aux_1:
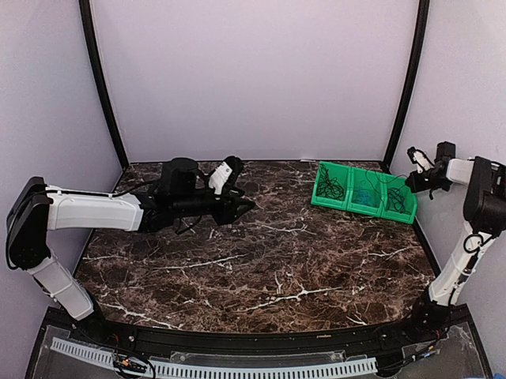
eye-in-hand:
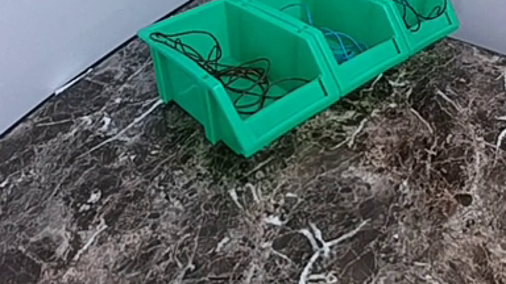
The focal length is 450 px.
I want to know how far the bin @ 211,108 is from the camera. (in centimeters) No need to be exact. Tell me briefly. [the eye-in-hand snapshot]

I'd estimate 40 centimetres.

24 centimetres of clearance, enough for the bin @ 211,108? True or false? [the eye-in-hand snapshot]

true

